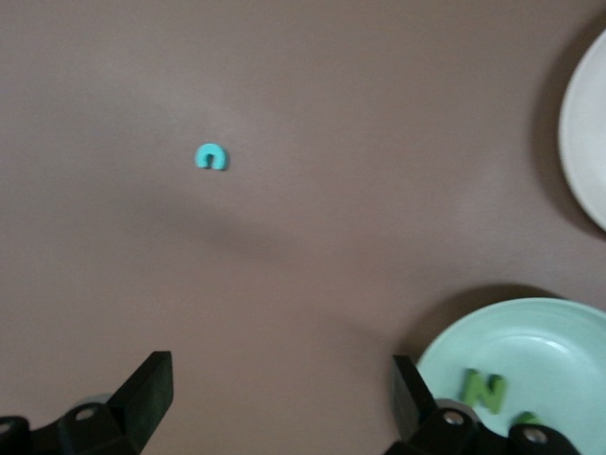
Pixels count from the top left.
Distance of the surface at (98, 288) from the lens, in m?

around 0.352 m

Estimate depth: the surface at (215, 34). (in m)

around 0.319 m

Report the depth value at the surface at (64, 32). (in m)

around 0.335 m

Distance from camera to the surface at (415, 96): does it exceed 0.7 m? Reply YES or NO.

NO

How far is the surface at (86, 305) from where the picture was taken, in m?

around 0.354 m

